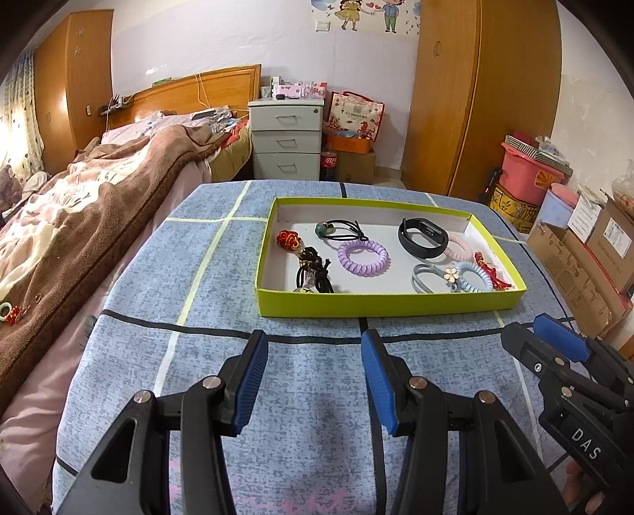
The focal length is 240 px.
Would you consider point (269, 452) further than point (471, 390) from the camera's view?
No

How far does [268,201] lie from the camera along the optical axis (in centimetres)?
33.7

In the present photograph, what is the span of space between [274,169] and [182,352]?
1.314 m

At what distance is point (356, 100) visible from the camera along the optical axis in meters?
1.243

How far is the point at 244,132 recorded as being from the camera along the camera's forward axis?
113.8cm

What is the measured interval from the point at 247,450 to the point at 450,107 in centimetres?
130.9

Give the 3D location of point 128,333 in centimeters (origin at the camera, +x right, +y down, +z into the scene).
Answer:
(-16.4, 5.4, 16.7)

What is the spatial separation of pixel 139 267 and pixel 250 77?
1600 millimetres

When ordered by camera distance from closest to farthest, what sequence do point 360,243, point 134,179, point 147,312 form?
point 147,312 → point 360,243 → point 134,179

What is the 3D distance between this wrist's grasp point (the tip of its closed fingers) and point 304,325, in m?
0.064

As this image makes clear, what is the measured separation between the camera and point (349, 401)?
0.149 m

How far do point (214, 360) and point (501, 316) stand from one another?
0.279 metres

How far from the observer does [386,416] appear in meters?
0.069

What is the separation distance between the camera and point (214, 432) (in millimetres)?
54

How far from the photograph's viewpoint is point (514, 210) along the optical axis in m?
0.768

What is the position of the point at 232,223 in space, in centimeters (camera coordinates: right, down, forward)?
(-10.2, -6.2, 29.3)

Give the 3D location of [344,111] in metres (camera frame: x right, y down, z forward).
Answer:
(0.196, -1.022, 1.293)

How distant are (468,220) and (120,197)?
0.781 metres

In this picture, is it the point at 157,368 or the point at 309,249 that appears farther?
the point at 309,249

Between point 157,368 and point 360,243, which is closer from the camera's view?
point 157,368

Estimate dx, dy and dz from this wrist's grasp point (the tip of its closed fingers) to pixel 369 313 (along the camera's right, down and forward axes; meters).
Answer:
(0.047, -0.001, 0.065)

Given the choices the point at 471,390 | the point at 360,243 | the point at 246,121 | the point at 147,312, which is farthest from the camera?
the point at 246,121

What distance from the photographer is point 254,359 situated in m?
0.091

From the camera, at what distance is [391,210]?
0.962ft

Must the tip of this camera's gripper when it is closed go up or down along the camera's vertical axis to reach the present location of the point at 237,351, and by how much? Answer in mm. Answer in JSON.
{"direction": "down", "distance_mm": 25}

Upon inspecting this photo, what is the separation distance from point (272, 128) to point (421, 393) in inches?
52.78

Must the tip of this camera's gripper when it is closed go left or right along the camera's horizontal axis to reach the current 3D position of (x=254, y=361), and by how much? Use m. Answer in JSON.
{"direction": "left", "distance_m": 0.023}
